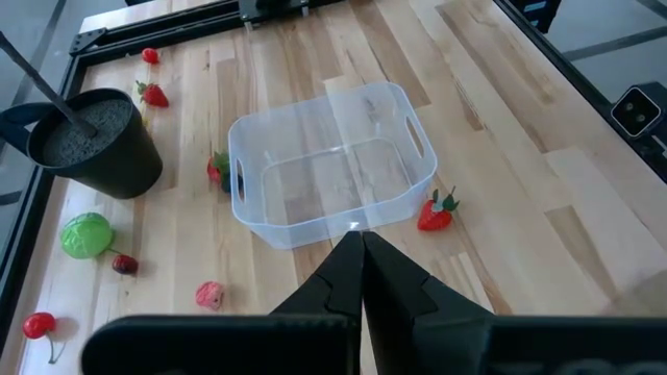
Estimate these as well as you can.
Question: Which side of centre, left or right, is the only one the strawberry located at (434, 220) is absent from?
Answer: left

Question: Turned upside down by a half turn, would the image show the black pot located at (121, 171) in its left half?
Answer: no

